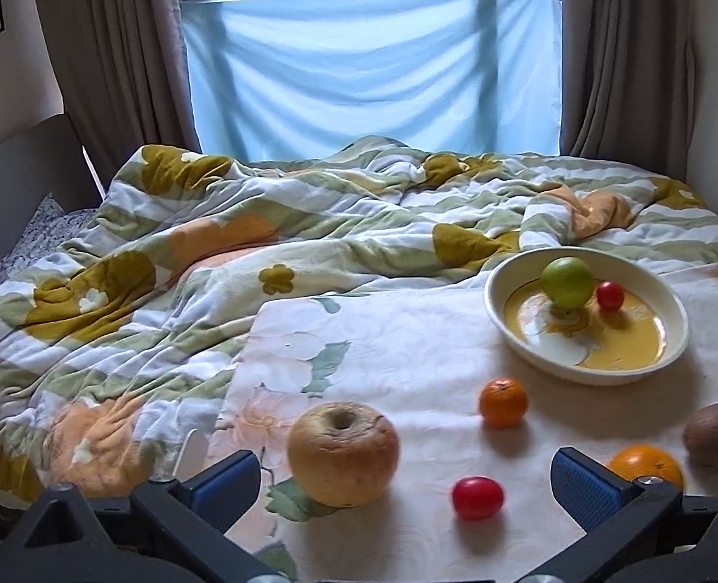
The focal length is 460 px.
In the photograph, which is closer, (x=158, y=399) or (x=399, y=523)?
(x=399, y=523)

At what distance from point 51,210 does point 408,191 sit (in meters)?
1.07

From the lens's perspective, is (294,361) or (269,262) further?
(269,262)

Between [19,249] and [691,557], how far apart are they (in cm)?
138.5

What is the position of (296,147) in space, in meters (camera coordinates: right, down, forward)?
(-0.228, -0.516, 1.597)

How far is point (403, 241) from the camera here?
856 mm

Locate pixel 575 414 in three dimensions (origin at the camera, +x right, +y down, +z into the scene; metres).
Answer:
(0.164, 0.091, 0.317)

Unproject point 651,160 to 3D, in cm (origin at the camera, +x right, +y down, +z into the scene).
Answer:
(98.2, -48.6, 132.5)

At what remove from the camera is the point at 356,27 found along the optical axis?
136.3cm

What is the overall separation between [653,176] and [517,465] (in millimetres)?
1249

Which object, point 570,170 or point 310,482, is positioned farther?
point 570,170

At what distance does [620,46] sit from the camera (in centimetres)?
112.9

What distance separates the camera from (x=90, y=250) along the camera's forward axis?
961 mm

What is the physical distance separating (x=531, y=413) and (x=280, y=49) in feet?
4.87

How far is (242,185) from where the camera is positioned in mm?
995

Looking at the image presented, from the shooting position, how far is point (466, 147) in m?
1.56

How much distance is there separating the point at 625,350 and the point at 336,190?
2.586 ft

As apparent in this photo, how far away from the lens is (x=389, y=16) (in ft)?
4.38

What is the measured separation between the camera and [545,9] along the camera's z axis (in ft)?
4.15

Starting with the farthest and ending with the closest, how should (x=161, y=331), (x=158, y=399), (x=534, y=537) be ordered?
(x=161, y=331) > (x=158, y=399) > (x=534, y=537)

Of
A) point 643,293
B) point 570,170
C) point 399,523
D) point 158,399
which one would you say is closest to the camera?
point 399,523

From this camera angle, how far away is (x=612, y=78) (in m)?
1.20

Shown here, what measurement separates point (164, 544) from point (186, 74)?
1.56 meters
